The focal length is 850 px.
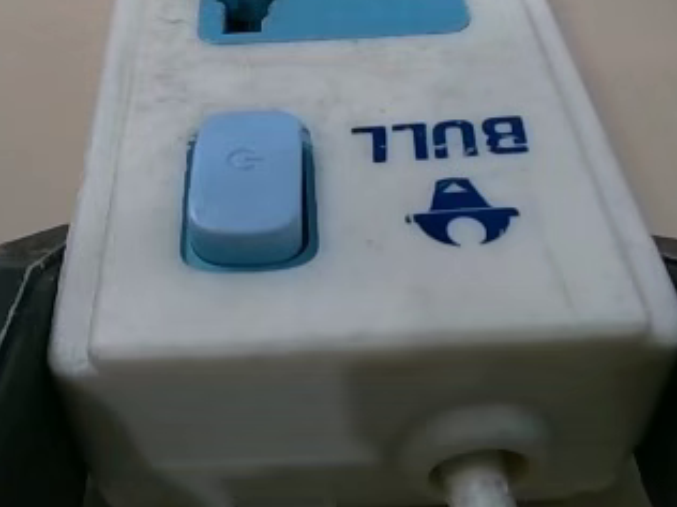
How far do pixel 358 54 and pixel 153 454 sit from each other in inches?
1.94

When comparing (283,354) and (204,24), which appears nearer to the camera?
(283,354)

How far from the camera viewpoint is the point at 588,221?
0.262 feet

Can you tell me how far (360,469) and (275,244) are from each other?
0.025 m

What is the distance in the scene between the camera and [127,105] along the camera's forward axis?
9.2 cm

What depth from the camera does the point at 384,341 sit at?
7.3cm

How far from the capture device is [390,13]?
0.336ft

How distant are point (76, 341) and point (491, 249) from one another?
1.48 inches

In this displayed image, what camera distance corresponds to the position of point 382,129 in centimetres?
8.8

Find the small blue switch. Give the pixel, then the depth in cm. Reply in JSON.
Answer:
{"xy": [247, 187], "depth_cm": 7.8}

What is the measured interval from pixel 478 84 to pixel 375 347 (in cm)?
3.6

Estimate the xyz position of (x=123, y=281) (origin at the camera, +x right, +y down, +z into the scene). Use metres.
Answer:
(-0.019, 0.002, 0.075)

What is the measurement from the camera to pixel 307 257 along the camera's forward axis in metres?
0.077

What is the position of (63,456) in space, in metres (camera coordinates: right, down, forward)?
(-0.025, 0.018, 0.076)

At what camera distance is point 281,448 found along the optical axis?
81 millimetres

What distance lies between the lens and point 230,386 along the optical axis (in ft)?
0.241
